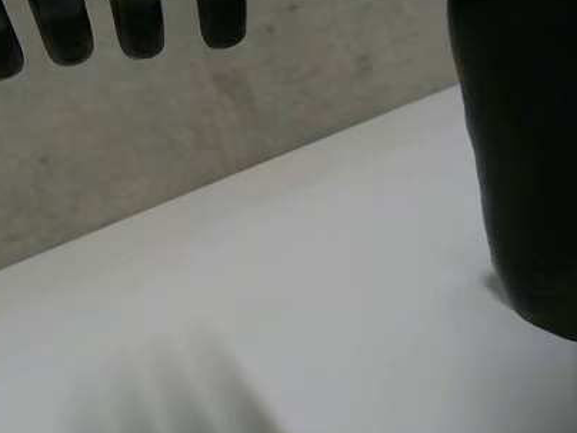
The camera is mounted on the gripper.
<question>Find the distance between pixel x=10, y=429 and the camera. [cm] Roughly is fine. Spell it out.</question>
<answer>Thirty centimetres</answer>
<question>Please tell me the depth of pixel x=63, y=332 as seen from the camera. [cm] Roughly is fine. Spell it out.</question>
<answer>Forty-one centimetres</answer>
<question>What's the straight distance from pixel x=372, y=147 over to pixel x=27, y=60 (cm)? Roughly is fine. Spell it out.</question>
<answer>Thirty-nine centimetres</answer>
<question>Tell me the distance between pixel x=10, y=429 and pixel x=63, y=332. [cm] Roughly is fine. Spell it out.</question>
<answer>Eleven centimetres</answer>
